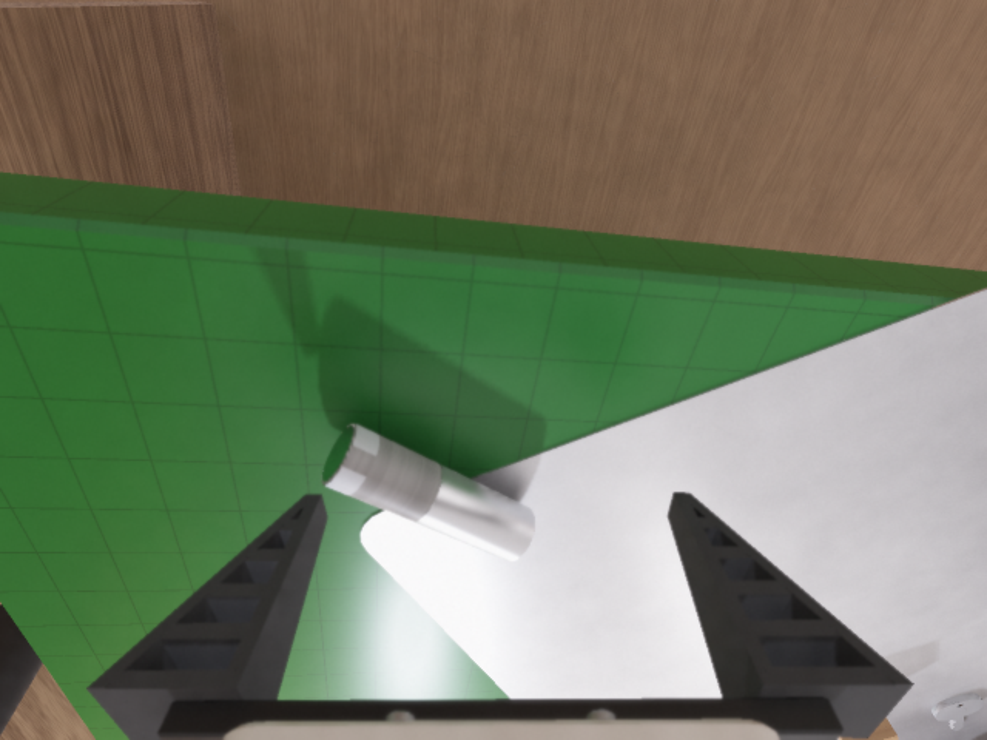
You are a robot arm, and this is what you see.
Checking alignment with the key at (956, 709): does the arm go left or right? Right
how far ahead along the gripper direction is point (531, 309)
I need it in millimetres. 23 millimetres
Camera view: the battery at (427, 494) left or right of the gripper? Left
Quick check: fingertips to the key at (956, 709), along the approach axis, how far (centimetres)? 5.4 centimetres
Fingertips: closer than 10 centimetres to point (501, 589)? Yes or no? Yes
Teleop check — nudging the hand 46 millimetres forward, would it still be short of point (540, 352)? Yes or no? No
